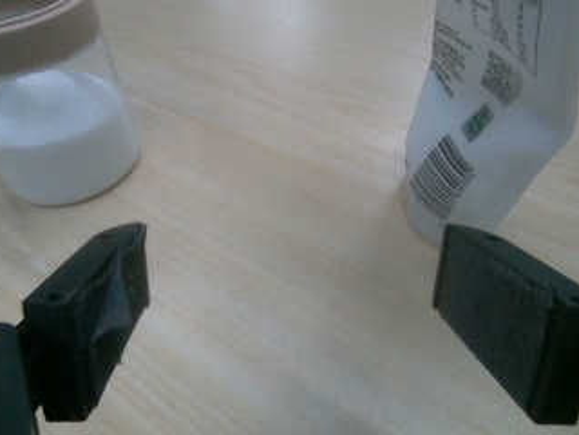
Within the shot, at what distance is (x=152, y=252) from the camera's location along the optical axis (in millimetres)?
187

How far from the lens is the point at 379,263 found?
0.185m

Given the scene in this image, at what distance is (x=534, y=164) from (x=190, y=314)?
13.9 cm

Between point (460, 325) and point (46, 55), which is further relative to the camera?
point (46, 55)

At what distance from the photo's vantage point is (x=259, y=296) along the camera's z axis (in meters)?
0.171

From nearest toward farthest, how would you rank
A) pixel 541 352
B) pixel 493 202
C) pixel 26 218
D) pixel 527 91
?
pixel 541 352, pixel 527 91, pixel 493 202, pixel 26 218

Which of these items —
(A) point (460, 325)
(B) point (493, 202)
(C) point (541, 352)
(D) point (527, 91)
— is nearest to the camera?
(C) point (541, 352)

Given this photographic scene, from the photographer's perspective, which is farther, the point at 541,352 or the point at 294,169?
the point at 294,169

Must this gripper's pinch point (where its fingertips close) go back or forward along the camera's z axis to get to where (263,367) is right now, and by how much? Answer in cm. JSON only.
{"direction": "forward", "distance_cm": 3.7}

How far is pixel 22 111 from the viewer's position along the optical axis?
0.164m

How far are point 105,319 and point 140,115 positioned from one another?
0.755ft

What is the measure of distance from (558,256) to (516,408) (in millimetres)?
81

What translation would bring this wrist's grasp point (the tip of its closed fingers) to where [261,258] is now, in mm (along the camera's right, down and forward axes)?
(-12, 13, 73)

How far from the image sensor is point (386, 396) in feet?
0.472

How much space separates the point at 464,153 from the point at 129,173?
17.6 centimetres

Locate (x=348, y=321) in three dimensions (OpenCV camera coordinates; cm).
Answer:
(2.4, 4.3, 16.4)

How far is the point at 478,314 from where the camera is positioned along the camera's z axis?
3.36 inches

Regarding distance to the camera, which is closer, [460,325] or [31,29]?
[460,325]

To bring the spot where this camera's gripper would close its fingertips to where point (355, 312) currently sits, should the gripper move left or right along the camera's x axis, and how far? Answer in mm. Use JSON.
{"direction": "right", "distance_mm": 28}

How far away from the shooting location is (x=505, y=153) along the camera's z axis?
145 millimetres

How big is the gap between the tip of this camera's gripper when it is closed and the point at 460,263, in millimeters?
45

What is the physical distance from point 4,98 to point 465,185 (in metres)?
0.195

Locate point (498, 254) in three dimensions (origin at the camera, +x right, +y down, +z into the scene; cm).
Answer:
(4.1, 0.7, 8.0)

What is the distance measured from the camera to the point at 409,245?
19.2 centimetres

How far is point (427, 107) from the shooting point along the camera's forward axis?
0.192 m

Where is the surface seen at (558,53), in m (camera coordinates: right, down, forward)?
(0.074, -0.045, 0.115)

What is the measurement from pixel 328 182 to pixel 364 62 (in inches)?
5.78
